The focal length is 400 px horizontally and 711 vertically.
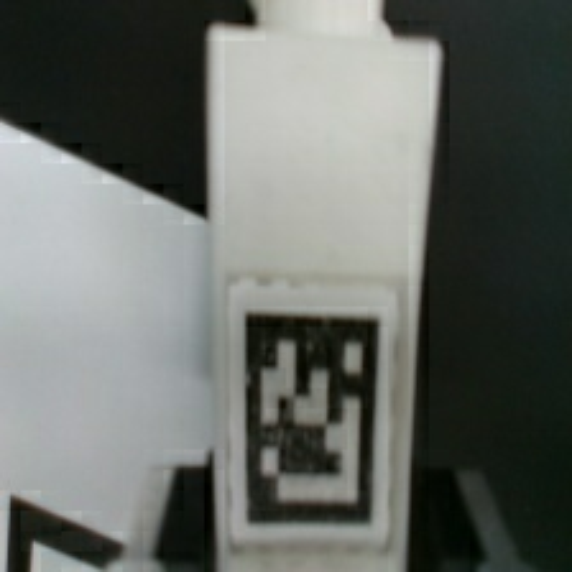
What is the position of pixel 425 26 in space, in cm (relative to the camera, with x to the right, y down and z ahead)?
(2.7, -2.9, 8.1)

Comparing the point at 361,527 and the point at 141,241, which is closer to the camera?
the point at 361,527

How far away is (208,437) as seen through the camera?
95mm

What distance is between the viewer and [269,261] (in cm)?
5.5

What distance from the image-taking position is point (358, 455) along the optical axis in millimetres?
61

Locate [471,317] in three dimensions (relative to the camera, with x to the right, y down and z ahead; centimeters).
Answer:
(4.1, 0.5, 9.1)

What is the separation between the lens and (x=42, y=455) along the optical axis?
0.315 ft

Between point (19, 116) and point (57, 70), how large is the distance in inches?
0.40

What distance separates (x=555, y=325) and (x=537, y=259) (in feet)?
0.03

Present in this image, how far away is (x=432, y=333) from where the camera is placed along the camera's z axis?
0.300 feet

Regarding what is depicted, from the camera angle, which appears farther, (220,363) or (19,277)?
(19,277)

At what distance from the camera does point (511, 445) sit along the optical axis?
9.6 cm

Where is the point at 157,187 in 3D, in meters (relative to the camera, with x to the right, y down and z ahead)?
(-0.028, -0.011, 0.086)

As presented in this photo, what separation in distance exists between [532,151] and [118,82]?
8.6cm

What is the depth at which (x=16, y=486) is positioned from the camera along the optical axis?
97mm

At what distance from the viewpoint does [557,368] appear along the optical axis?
9.3 centimetres

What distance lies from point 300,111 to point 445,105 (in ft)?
0.15

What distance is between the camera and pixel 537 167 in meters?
0.09
